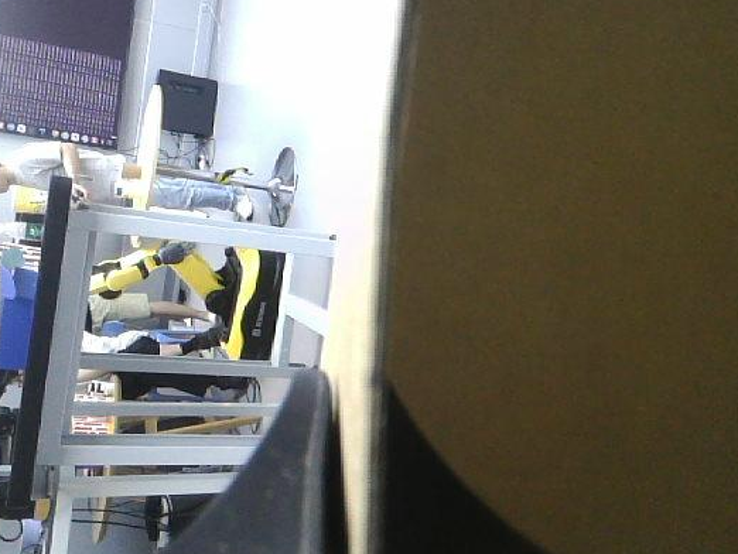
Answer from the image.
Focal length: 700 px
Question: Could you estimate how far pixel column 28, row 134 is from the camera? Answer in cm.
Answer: 450 cm.

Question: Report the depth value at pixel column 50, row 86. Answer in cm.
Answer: 448 cm.

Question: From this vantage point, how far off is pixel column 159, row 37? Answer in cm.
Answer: 469 cm.

